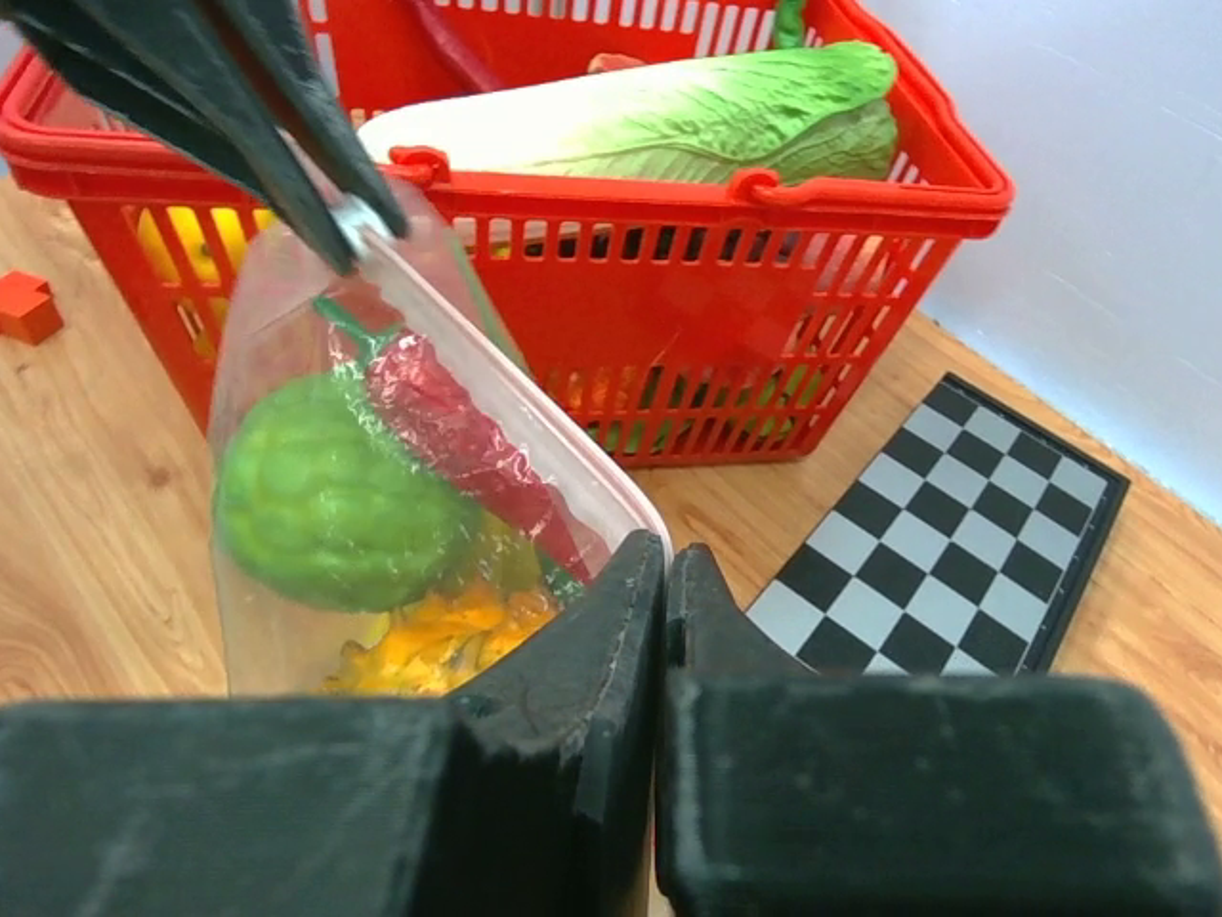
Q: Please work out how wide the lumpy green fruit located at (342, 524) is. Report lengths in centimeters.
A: About 6.6 centimeters.
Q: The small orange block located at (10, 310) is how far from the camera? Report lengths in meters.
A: 0.514 meters from the camera.
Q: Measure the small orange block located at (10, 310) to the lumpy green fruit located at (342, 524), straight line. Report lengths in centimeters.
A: Looks like 47.7 centimeters.
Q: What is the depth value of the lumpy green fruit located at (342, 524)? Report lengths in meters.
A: I'd say 0.207 meters.
